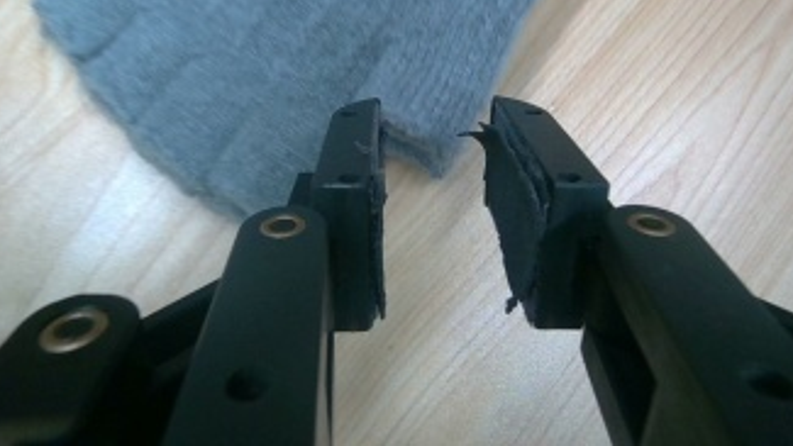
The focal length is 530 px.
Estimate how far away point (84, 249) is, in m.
0.140
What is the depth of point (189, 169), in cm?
13.5
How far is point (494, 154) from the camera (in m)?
0.106
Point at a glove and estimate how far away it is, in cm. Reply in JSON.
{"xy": [298, 8], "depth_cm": 14.1}
